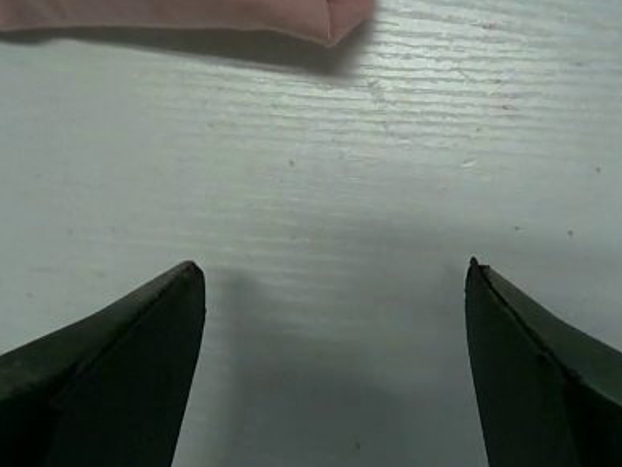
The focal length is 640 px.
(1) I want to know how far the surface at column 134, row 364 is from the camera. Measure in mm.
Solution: 107 mm
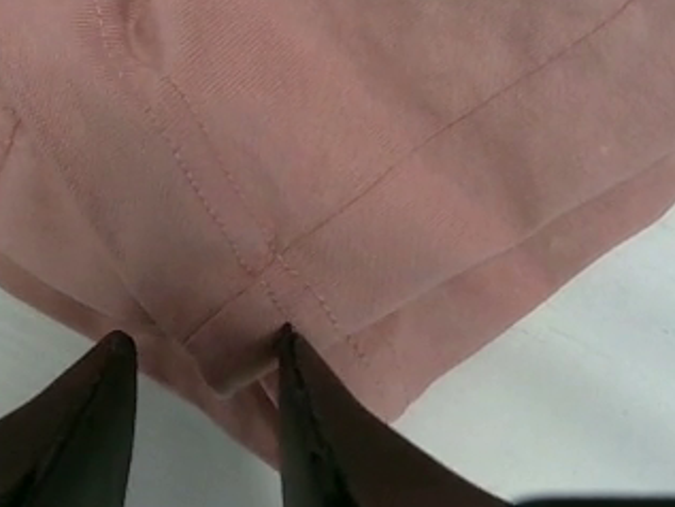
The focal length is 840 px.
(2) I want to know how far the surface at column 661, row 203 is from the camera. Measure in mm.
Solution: 171 mm
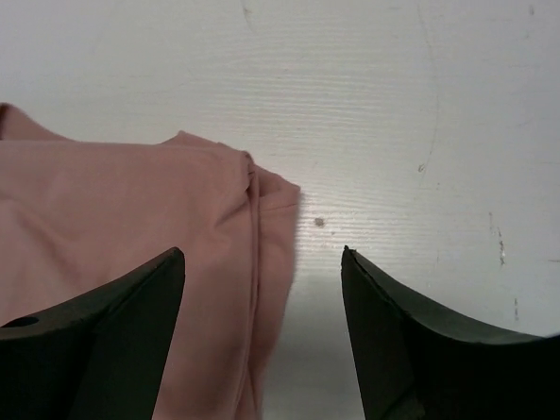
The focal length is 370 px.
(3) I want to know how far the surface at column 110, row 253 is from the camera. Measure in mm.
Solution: 214 mm
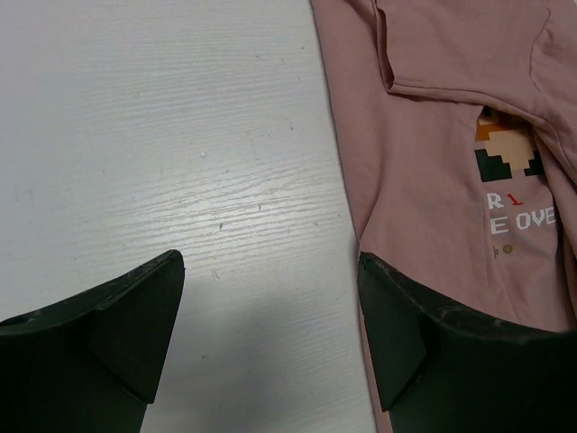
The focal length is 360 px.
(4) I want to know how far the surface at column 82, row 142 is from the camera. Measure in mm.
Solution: 230 mm
